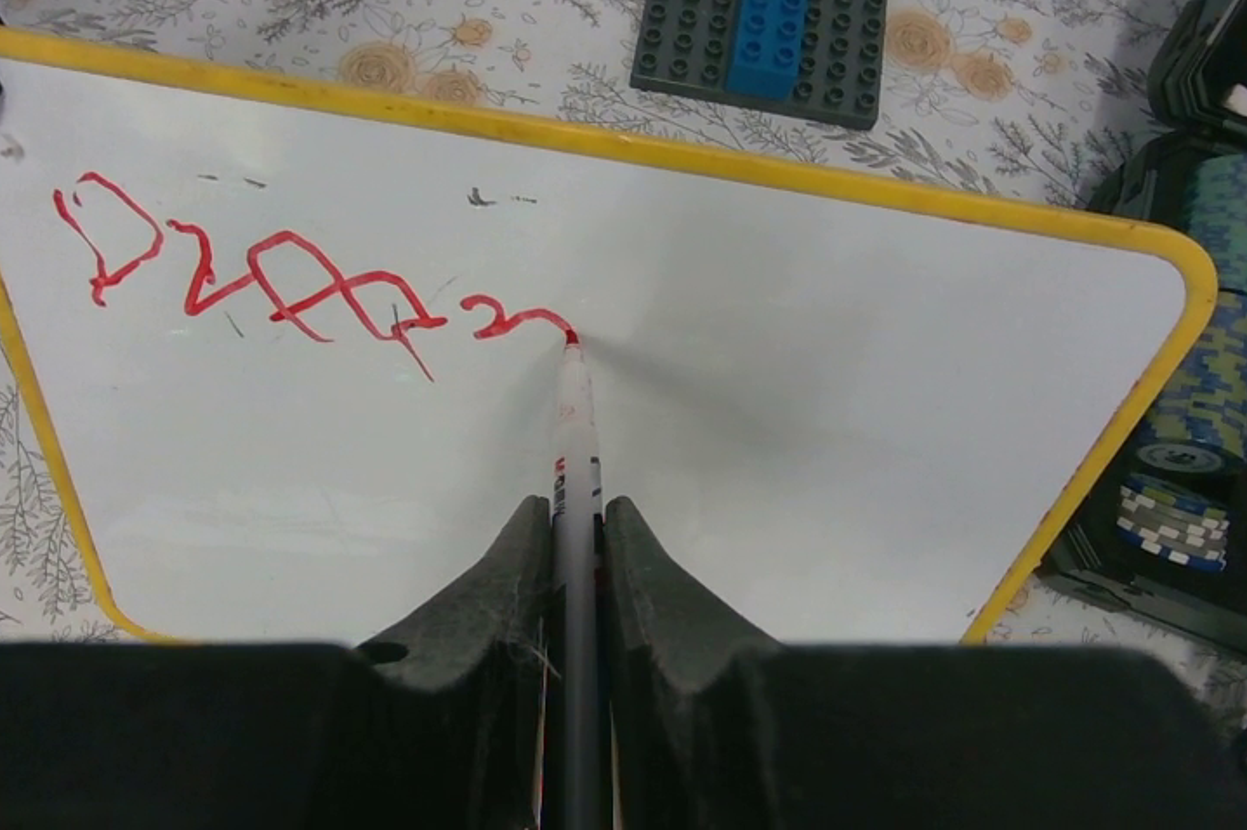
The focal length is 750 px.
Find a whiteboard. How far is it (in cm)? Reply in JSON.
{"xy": [869, 362], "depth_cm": 18.5}
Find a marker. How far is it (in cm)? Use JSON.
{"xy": [577, 461], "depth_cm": 15.1}
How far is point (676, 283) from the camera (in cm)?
17.9
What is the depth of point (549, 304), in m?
0.18
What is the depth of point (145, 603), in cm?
26.8
